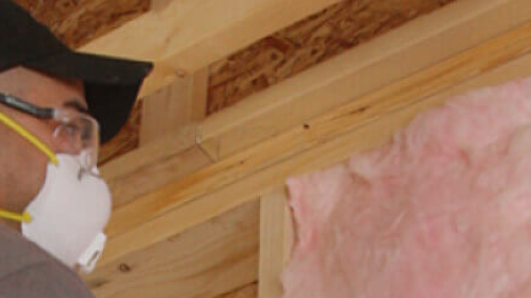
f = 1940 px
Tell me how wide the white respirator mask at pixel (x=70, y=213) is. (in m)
~0.12 m
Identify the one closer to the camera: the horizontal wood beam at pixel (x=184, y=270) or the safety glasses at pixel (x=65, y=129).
The safety glasses
